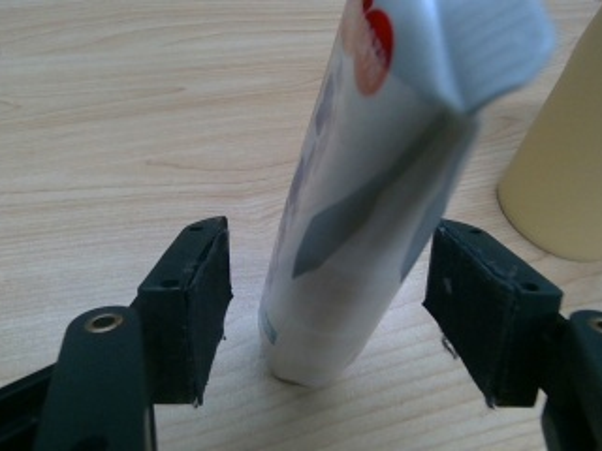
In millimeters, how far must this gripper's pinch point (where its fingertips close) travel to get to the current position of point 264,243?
85

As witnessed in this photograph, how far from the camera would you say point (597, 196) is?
16.7 centimetres

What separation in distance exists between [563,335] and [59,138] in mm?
239

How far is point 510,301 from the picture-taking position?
0.236ft

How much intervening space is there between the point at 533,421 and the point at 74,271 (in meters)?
0.201

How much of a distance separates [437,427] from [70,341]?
0.143 metres

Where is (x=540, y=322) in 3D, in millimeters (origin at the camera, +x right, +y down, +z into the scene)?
(42, 17, 72)

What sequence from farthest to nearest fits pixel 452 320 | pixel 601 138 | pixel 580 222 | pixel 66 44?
pixel 66 44 > pixel 580 222 > pixel 601 138 > pixel 452 320

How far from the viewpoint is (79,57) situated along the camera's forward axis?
10.05 inches

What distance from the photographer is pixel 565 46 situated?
31.8cm

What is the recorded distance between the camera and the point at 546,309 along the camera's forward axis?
0.071 meters

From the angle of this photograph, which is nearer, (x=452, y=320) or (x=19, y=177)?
(x=452, y=320)

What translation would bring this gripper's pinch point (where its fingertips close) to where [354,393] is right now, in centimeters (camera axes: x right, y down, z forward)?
(1.4, 5.9, 4.8)

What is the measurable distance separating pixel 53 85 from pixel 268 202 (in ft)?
0.502

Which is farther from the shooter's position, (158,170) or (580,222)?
(158,170)

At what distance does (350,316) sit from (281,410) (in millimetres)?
65

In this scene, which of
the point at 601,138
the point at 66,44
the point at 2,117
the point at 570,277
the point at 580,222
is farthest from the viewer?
the point at 66,44

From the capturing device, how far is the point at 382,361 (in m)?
0.169

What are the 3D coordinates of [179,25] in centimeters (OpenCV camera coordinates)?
(-8.6, -14.1, 28.5)

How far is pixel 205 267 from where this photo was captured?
3.21 inches

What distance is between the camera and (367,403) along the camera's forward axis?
16.0 centimetres

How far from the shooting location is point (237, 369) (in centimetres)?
16.2

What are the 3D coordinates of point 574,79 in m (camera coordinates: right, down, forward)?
(0.106, -0.057, 0.160)

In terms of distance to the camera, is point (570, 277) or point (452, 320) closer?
point (452, 320)

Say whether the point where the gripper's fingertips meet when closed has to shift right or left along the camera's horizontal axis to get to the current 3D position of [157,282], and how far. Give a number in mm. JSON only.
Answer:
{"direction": "left", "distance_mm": 33}

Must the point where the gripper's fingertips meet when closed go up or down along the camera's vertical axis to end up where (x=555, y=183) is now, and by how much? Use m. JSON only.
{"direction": "up", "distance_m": 0.026}
